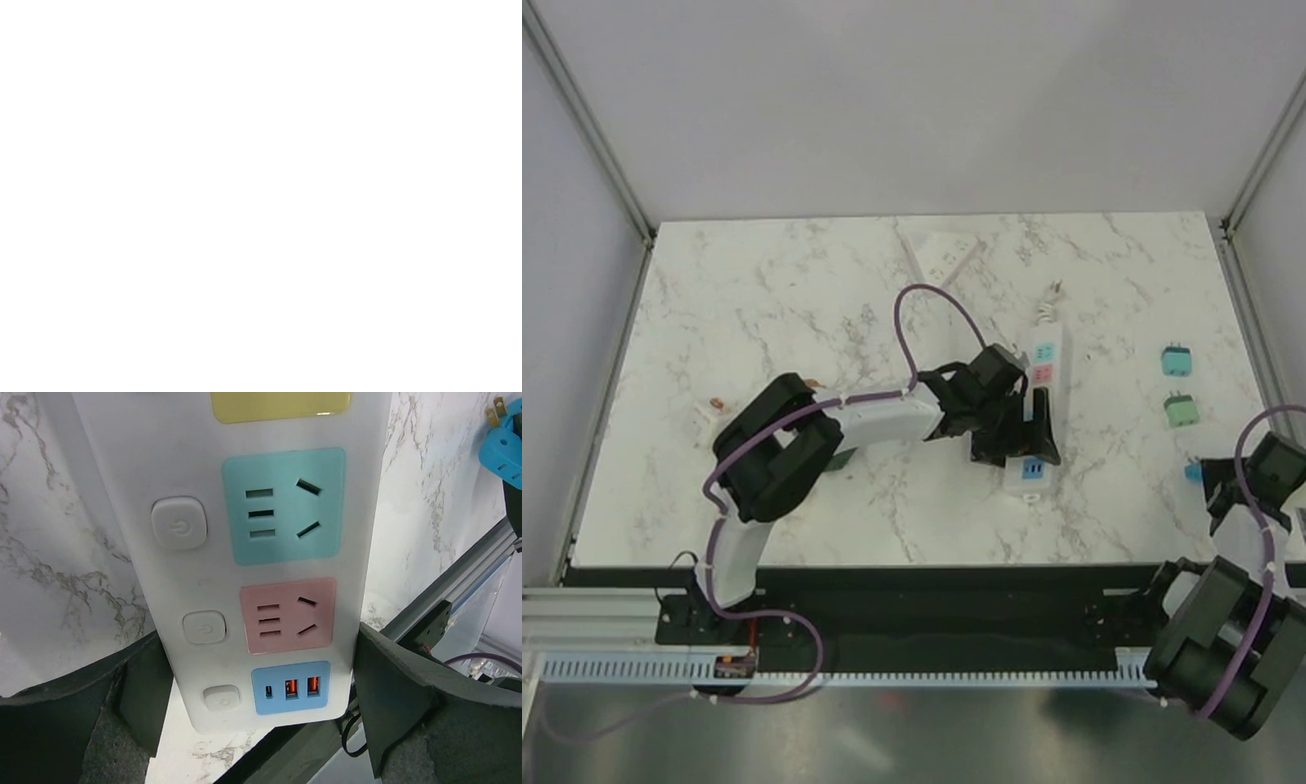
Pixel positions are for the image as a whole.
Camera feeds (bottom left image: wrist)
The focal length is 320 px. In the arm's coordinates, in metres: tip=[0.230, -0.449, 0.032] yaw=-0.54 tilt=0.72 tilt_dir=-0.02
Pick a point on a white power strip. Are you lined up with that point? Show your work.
White power strip: pixel (269, 514)
Where the gripper would land if lowered vertically: (261, 629)
Gap right in the image ≈ -0.012 m (measured parallel to the ground, though from here the point appears right of the landing spot)
Gap up in the image ≈ 0.063 m
Image right, in the arm's axes = (cos(yaw), sin(yaw)) = (cos(-0.54), sin(-0.54)) = (0.858, -0.514)
Image up, in the arm's axes = (-sin(yaw), cos(yaw)) = (0.514, 0.858)
Move = gap right × image right + gap up × image up = -0.012 × (0.858, -0.514) + 0.063 × (0.514, 0.858) = (0.022, 0.060) m
Goal = tip + move = (0.230, -0.449) + (0.022, 0.060) = (0.252, -0.389) m
Length of the move = √(0.022² + 0.060²) = 0.064 m
Lined up (within 0.02 m)? 0.064 ≥ 0.02, so no
